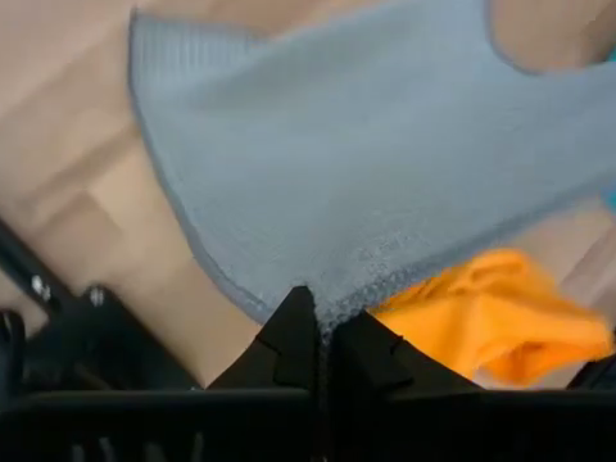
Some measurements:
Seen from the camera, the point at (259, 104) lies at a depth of 0.317 m.
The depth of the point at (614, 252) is 0.482 m.
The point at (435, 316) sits 0.369 m from the camera.
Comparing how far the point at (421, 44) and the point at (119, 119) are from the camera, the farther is the point at (421, 44).
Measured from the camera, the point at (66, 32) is 0.289 m away.
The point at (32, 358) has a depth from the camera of 0.273 m.
